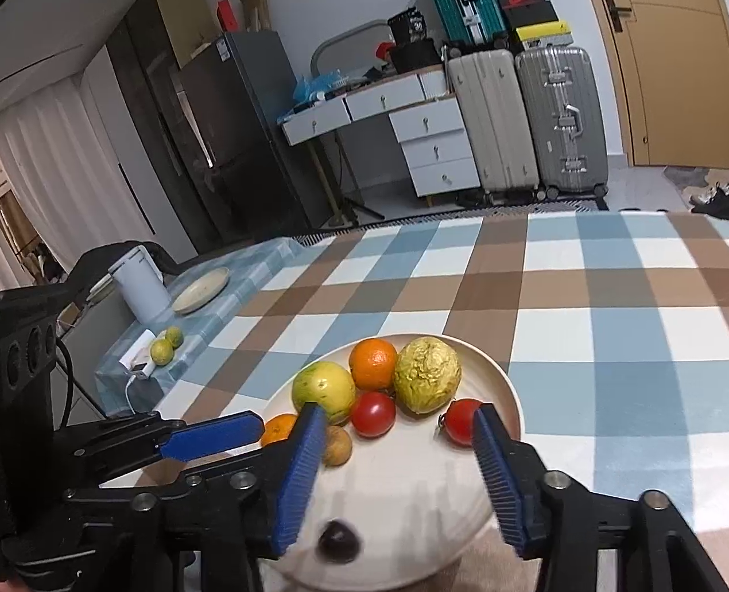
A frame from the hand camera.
The white kettle near (137, 285) appears at a camera distance of 3 feet.
The range from the camera to the empty plate near (202, 291) is 3 feet.
The spot at pixel (435, 152) sits 6 feet from the camera.
The estimated depth of the spot at pixel (667, 174) from the camera is 6 feet.
